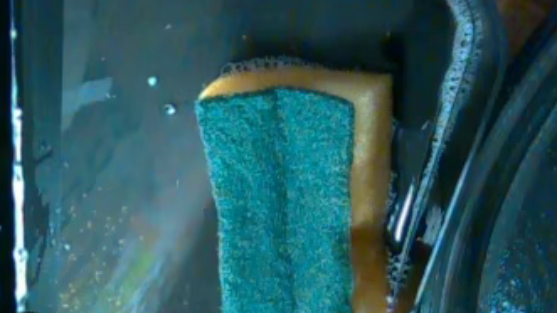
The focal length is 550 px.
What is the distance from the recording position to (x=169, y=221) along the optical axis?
222 mm

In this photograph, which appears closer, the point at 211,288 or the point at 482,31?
the point at 482,31

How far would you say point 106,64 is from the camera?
20.6 centimetres

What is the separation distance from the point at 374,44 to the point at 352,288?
0.240ft

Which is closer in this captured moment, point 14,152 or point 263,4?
point 263,4

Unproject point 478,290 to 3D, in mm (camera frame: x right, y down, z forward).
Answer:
(61, 42, 183)

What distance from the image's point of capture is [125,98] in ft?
0.687

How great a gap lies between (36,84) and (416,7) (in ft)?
0.506

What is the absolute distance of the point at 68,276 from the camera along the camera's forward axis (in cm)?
25.5

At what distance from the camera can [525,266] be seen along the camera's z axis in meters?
0.178

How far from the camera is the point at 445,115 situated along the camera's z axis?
0.170 metres

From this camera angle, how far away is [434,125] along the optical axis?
6.75 inches

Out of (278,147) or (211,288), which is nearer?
(278,147)

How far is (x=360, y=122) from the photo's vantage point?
0.508ft

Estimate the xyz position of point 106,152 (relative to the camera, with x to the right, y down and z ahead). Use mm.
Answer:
(-72, -2, 221)

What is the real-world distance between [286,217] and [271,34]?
0.195 feet

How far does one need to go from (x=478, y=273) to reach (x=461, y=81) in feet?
0.196

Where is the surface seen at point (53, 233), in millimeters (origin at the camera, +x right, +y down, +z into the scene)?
(-108, 37, 249)

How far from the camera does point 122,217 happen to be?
0.231 m

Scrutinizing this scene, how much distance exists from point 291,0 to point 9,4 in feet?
0.393

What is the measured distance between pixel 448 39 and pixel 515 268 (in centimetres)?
7.2
